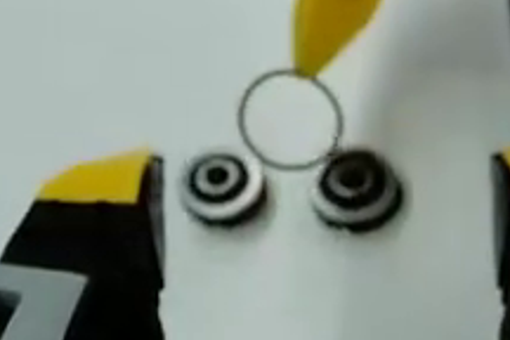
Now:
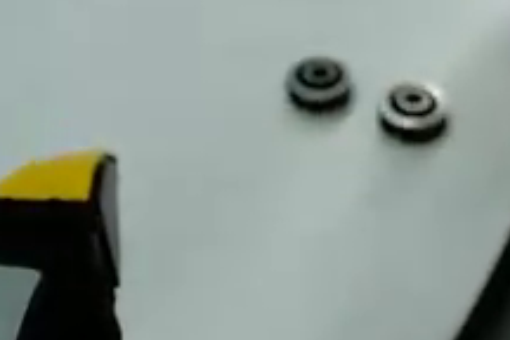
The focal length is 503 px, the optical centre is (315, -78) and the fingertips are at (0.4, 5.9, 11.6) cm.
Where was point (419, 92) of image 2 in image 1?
[355, 166]
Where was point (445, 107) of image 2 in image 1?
[393, 176]
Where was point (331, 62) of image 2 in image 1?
[227, 157]
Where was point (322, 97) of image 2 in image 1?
[233, 210]
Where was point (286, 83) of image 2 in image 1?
[183, 200]
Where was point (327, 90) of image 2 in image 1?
[235, 200]
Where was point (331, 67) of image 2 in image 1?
[229, 164]
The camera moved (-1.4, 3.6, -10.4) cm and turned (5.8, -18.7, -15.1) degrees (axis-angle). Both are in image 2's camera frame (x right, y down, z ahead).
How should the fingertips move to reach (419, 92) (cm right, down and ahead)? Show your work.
Same point in image 1: (355, 166)
Lens distortion: significant, but it mostly cancels in the depth
Without the rotation = (355, 166) rotated by (-5.8, 18.7, 15.1) degrees = (453, 276)
Disparity in y = 276 - 92 = 184 px
Pixels from centre = 276 - (-78) = 354 px
Depth = (focal length * move down - pixels from centre * move ahead) / disparity = (503 * 3.6 - 354 * (-10.4)) / 184 = (1810.8 - (-3681.6)) / 184 = 5492.4 / 184 = 29.8 cm
Right of the camera: about 6.5 cm
Down from the camera: about 10.6 cm
From the fingertips = (right, down, depth) - fingertips = (6.5, 10.6, 29.8) - (0.4, 5.9, 11.6) = (6.1, 4.7, 18.2) cm
Between the fingers? no
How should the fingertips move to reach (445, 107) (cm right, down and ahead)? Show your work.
Same point in image 1: (393, 176)
Lens distortion: significant, but it mostly cancels in the depth
Without the rotation = (393, 176) rotated by (-5.8, 18.7, 15.1) degrees = (494, 308)
Disparity in y = 308 - 107 = 201 px
Pixels from centre = 308 - (-78) = 386 px
Depth = (focal length * move down - pixels from centre * move ahead) / disparity = (503 * 3.6 - 386 * (-10.4)) / 201 = (1810.8 - (-4014.4)) / 201 = 5825.2 / 201 = 29.0 cm
Right of the camera: about 8.0 cm
Down from the camera: about 11.4 cm
From the fingertips = (right, down, depth) - fingertips = (8.0, 11.4, 29.0) - (0.4, 5.9, 11.6) = (7.6, 5.5, 17.4) cm
Between the fingers? no
